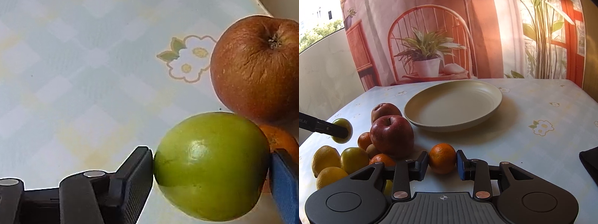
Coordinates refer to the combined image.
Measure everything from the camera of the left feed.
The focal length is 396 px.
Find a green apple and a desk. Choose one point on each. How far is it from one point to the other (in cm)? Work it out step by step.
Green apple: pixel (212, 165), depth ≈ 13.2 cm
Desk: pixel (5, 23), depth ≈ 26.1 cm
Offset in the image plane ≈ 16.1 cm
Depth offset = 26.1 - 13.2 = 12.9 cm
Total distance = √(offset in the image plane² + depth offset²) = √(16.1² + 12.9²) = 20.6 cm
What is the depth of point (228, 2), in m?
0.32
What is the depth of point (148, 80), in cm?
25.0
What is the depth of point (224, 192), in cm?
13.3
